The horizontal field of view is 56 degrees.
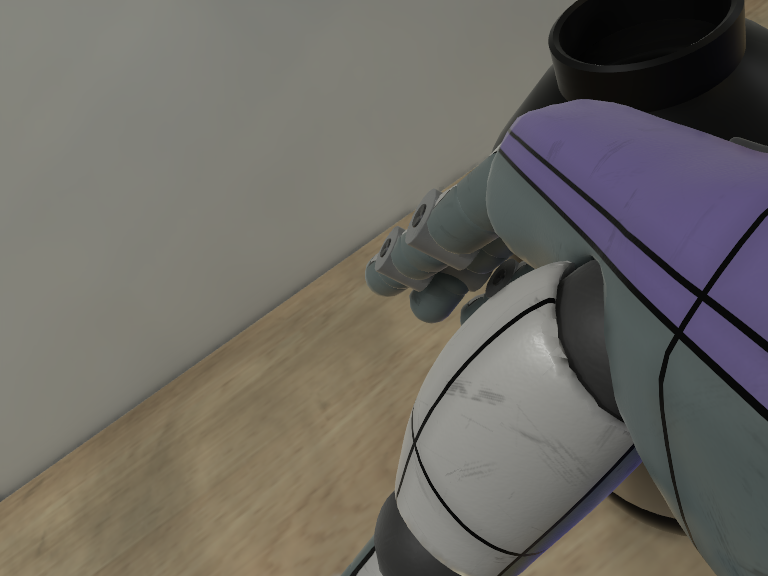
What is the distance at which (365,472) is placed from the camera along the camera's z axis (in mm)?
530

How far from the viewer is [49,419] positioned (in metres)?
0.644

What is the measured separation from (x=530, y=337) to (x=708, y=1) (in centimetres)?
24.1

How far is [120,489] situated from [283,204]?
28.3 cm

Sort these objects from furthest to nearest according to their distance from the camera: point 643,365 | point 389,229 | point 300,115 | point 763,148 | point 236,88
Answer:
point 389,229 > point 300,115 > point 236,88 > point 763,148 > point 643,365

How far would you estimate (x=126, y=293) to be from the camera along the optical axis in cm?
61.9

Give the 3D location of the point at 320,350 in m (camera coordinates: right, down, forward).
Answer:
(-0.056, 0.055, 0.633)

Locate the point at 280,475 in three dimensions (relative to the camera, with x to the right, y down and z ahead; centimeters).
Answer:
(-8.0, 14.5, 55.7)

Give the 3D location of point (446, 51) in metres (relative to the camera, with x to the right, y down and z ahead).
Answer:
(0.057, -0.215, 0.653)

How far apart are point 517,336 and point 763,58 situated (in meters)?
0.223

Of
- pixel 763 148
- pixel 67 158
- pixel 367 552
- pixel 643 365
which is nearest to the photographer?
pixel 643 365

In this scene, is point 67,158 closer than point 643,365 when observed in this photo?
No

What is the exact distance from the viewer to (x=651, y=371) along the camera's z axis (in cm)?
7.1

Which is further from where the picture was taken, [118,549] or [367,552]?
[118,549]

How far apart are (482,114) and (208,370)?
0.362 metres

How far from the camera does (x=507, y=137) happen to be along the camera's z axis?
0.439 feet

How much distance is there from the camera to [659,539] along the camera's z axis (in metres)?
0.423

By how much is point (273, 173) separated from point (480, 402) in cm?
56.0

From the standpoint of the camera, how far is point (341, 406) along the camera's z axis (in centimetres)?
58.1

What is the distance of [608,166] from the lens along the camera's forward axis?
0.097 m

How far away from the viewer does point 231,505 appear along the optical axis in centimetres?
55.5

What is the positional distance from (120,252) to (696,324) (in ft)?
1.924

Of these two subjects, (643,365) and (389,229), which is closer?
(643,365)
